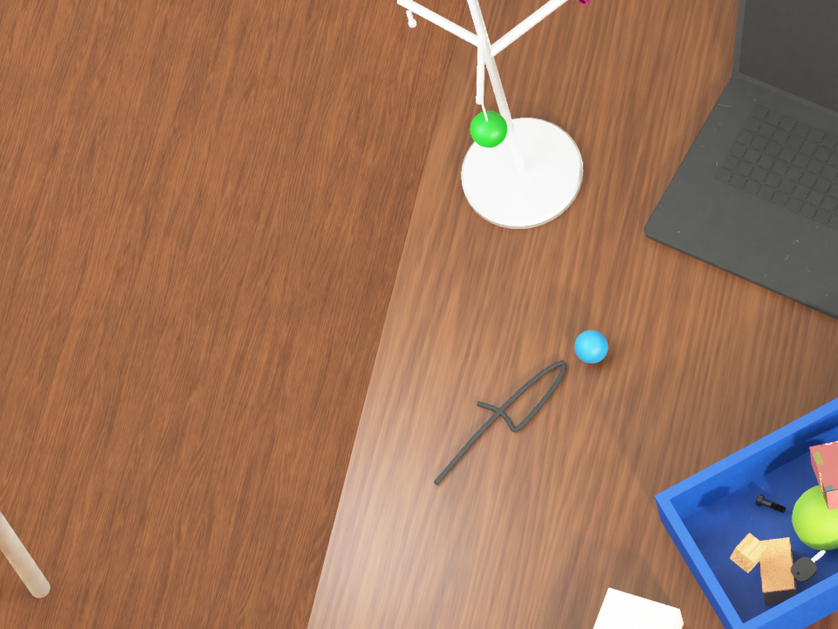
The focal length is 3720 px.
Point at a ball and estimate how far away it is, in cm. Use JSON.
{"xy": [489, 129], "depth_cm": 425.1}
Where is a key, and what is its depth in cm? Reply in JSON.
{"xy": [806, 567], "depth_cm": 423.2}
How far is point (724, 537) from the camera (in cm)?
431.5
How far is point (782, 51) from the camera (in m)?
4.489
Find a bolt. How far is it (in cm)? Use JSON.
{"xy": [769, 504], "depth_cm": 431.4}
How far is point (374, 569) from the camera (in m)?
4.371
